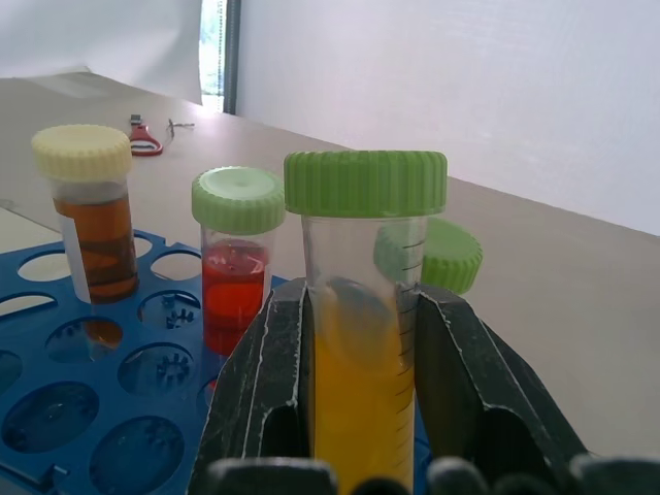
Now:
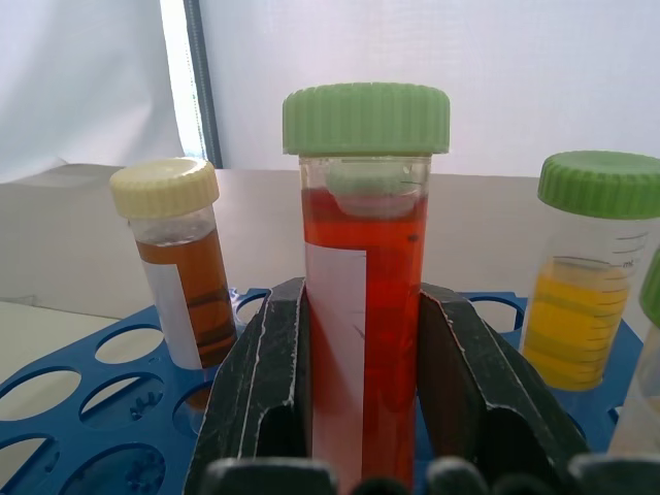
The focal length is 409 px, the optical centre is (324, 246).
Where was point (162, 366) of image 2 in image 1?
[65, 293]
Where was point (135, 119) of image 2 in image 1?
[160, 41]
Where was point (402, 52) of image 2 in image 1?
[432, 37]
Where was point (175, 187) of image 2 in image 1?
[85, 158]
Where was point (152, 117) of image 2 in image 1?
[176, 43]
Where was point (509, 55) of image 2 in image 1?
[536, 66]
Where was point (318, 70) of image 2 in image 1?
[346, 35]
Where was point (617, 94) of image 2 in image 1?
[629, 132]
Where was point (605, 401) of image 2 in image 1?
hidden
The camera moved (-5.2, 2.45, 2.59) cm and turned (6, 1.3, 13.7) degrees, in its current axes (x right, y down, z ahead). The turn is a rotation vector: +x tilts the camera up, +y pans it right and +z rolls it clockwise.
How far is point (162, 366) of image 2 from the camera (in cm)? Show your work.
Same point in image 1: (65, 293)
Lens distortion: small
With the camera's turn undone = (65, 293) rotated by (-6, -1.3, -13.7) degrees = (69, 402)
Shift in x = 69 − 162 = -93 px
Pixels from centre = 69 − 324 = -255 px
Depth = (focal length × move right − pixels from centre × move ahead) / shift = (409 × (-5.2) − (-255) × 2.59) / (-93) = (-2126.8 − (-660.45)) / (-93) = -1466.35 / (-93) = 15.8 cm
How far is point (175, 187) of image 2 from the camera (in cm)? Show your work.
Same point in image 1: (85, 158)
Lens distortion: small
With the camera's turn undone = (85, 158) rotated by (-6, -1.3, -13.7) degrees = (66, 261)
Shift in x = 66 − 175 = -109 px
Pixels from centre = 66 − 324 = -258 px
Depth = (focal length × move right − pixels from centre × move ahead) / shift = (409 × (-5.2) − (-258) × 2.59) / (-109) = (-2126.8 − (-668.22)) / (-109) = -1458.58 / (-109) = 13.4 cm
